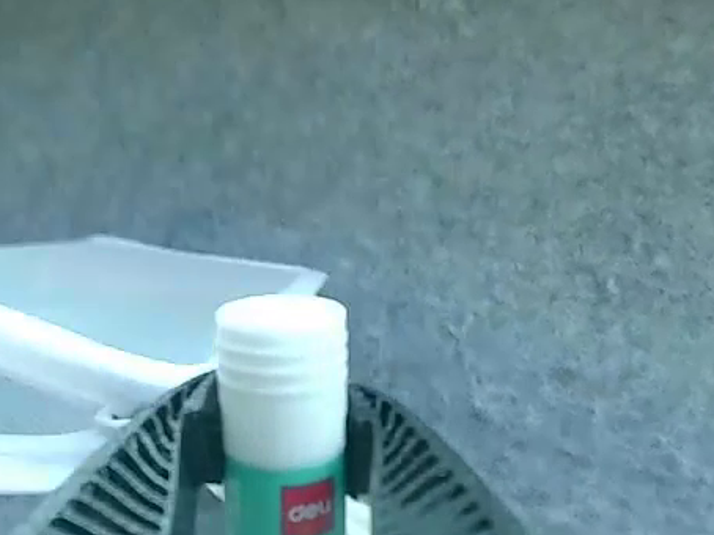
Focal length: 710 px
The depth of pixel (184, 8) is 44 cm.
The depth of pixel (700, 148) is 33 cm.
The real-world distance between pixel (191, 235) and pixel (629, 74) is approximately 23 cm.
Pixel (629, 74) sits 35 cm from the camera.
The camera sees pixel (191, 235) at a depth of 38 cm.
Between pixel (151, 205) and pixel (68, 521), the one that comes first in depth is pixel (68, 521).
